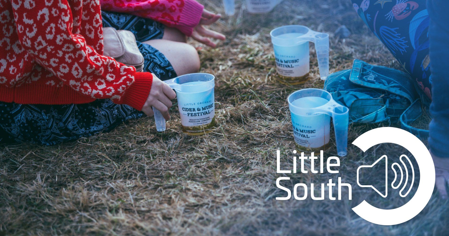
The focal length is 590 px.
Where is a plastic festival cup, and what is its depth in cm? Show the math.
Location: (317, 121)
Edge pixels: (297, 91), (343, 156)
Apparent size = sqrt((343 - 297)^2 + (156 - 91)^2) = 80 px
Real size ≈ 16.0 cm
Distance from the camera = focal length * real size / apparent size = 590 * 16.0 / 80 = 118.0 cm
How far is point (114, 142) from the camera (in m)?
1.328
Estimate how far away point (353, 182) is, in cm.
113.3
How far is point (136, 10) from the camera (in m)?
1.476
